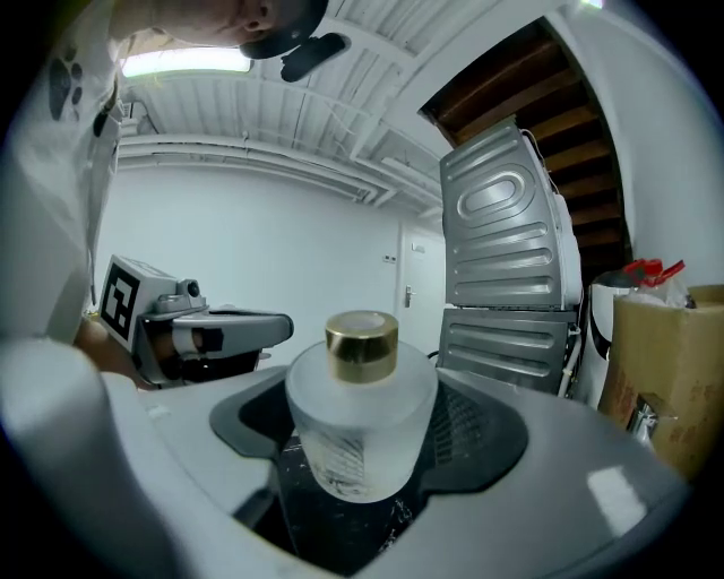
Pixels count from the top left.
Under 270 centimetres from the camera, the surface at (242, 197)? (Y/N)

Y

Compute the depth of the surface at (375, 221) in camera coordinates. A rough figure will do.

It's about 222 centimetres away.

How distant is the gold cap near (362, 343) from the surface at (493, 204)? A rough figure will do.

79 centimetres or so.

